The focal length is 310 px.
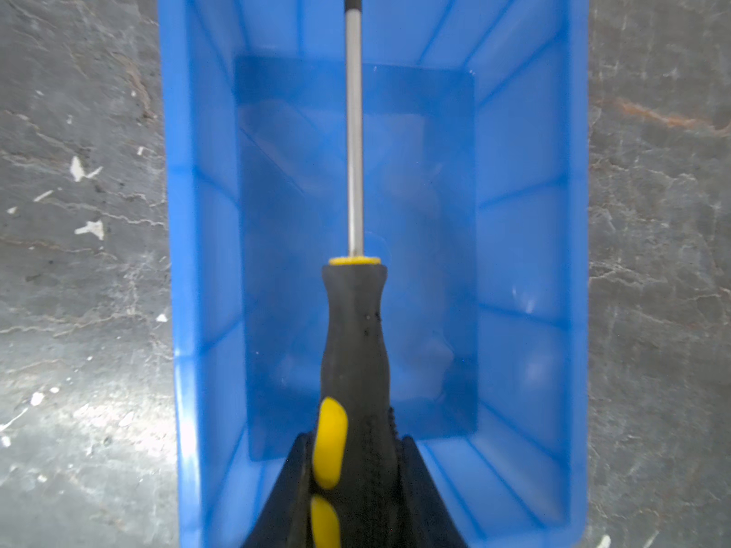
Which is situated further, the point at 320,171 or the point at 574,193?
the point at 320,171

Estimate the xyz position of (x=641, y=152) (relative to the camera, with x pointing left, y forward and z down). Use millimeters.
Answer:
(-158, 179, -66)

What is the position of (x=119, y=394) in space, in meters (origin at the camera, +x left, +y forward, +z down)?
(0.109, 0.134, 0.050)

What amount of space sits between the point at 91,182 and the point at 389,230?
13.2 cm

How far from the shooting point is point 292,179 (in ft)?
0.461

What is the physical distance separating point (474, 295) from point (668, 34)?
183mm

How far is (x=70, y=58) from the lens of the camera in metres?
0.125

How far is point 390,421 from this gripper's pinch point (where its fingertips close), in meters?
0.028

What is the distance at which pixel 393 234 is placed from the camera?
0.151 m

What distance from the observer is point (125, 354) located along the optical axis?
5.27 inches

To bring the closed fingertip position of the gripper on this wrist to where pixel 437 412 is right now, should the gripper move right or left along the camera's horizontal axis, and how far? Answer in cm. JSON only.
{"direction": "right", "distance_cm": 4.0}

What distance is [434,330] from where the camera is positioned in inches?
6.21

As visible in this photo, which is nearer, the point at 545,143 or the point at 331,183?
the point at 545,143

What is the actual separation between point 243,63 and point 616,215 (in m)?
0.209

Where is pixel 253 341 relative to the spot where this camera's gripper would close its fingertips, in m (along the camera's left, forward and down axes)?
(0.049, 0.046, -0.021)

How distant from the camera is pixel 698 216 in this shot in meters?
0.188

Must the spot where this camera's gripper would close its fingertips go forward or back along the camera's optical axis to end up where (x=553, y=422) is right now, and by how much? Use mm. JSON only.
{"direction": "forward", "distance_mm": 22}

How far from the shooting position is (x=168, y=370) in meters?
0.137

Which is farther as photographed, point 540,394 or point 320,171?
point 320,171

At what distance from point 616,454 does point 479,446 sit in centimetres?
9.6

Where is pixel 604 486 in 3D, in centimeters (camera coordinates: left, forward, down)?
(-14.1, 18.4, 11.7)

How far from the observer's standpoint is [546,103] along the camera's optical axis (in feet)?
0.375

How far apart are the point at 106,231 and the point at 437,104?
16.0cm

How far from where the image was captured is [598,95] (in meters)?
0.172

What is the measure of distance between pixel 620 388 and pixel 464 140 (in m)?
0.163
